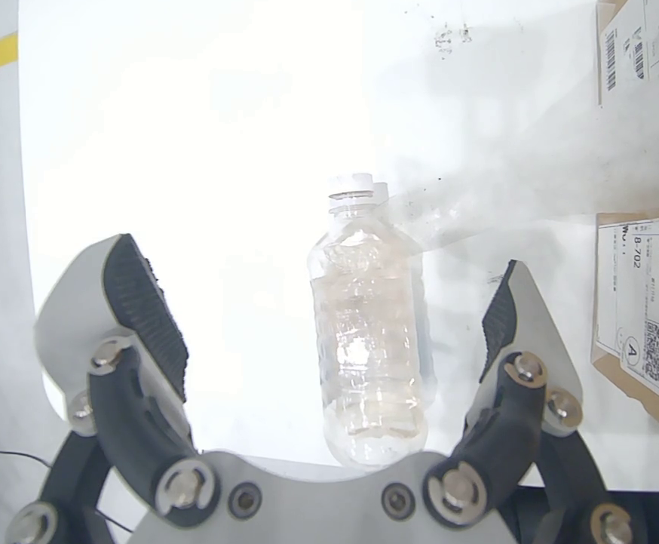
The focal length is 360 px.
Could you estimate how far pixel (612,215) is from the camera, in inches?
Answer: 8.0 inches
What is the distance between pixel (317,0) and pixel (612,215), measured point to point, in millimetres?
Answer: 246 millimetres
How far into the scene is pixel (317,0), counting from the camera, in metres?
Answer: 0.248 metres
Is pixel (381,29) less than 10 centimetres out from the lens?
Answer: no
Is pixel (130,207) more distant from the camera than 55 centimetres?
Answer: no
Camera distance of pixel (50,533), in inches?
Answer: 2.5 inches
